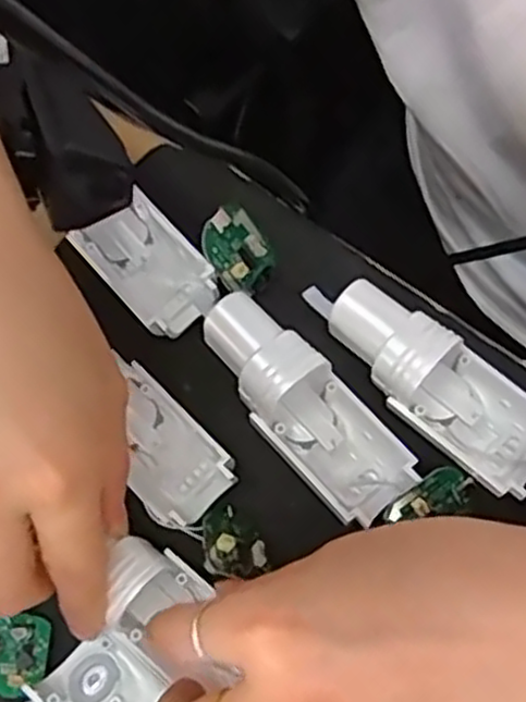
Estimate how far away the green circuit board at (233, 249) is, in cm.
30.5
